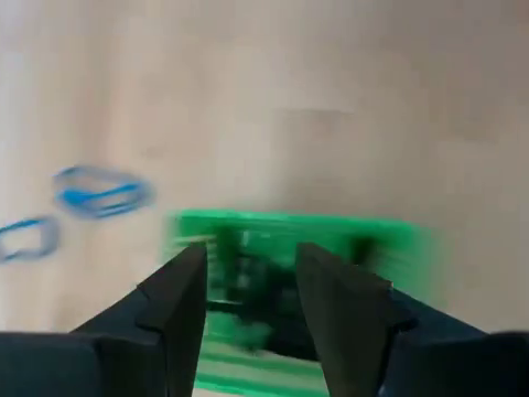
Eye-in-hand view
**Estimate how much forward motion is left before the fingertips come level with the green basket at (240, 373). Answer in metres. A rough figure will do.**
0.09

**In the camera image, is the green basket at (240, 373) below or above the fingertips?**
below

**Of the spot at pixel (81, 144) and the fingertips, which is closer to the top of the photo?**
the spot at pixel (81, 144)

